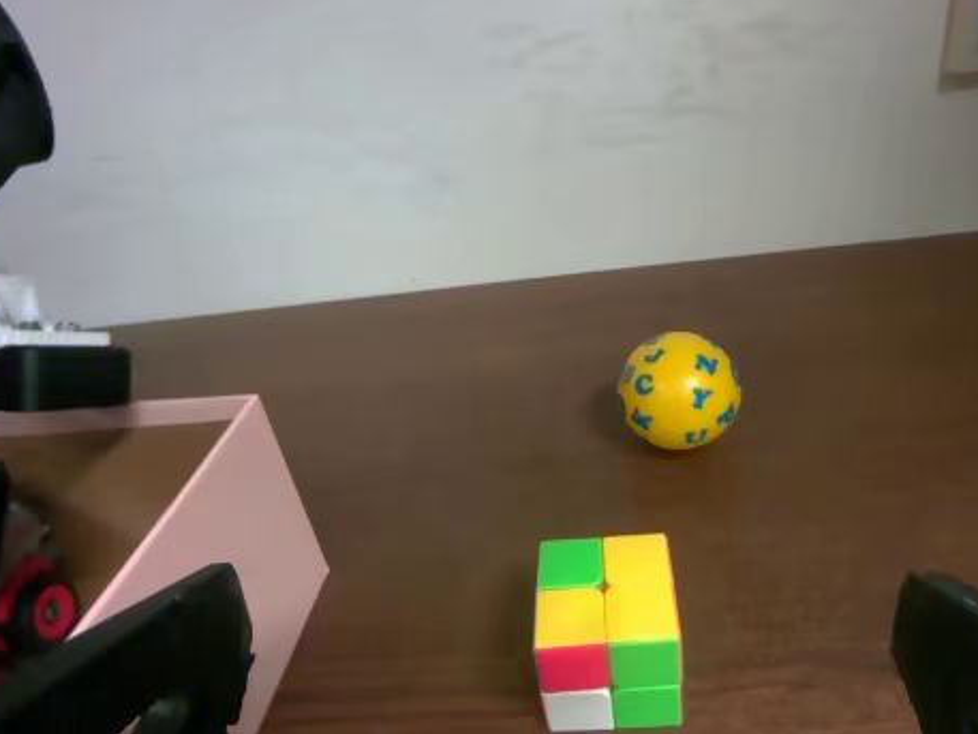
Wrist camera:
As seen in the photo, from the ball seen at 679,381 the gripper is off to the left.
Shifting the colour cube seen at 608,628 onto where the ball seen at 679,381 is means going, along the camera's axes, 4.1 cm right, 7.7 cm up and 12.2 cm forward.
